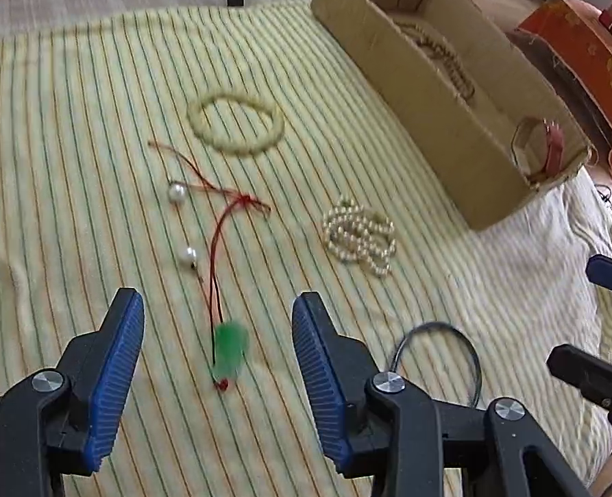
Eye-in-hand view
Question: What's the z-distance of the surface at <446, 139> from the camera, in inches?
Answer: I'd say 11.2 inches.

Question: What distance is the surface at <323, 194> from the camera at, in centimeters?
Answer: Estimated at 25.8 centimeters.

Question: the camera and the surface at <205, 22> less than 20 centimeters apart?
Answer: no

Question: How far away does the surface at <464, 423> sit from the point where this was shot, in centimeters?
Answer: Its depth is about 8.1 centimeters.

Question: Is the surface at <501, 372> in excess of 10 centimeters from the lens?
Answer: yes

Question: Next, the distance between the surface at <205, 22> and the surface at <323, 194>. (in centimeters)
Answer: Around 17.3 centimeters, point to point.

